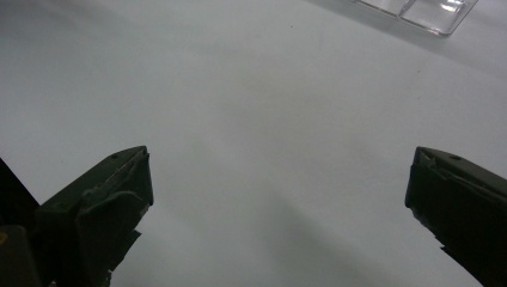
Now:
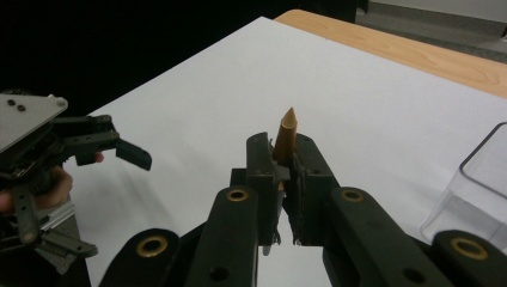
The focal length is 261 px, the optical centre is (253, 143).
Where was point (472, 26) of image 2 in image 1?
out of view
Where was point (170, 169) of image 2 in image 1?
out of view
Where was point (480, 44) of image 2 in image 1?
out of view
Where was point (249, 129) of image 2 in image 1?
out of view
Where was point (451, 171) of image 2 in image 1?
out of view
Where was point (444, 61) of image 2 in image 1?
out of view
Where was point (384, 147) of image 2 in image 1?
out of view
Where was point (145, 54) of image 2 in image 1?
out of view
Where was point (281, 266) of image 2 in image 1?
[185, 21]
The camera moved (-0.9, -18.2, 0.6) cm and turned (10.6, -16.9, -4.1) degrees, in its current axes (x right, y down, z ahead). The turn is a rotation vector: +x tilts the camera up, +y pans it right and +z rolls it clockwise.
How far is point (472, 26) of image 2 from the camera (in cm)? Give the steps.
Match in image 1: out of view, so can't triangulate
Depth: about 135.2 cm
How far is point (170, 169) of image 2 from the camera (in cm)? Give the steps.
Match in image 1: out of view, so can't triangulate
Depth: about 36.0 cm
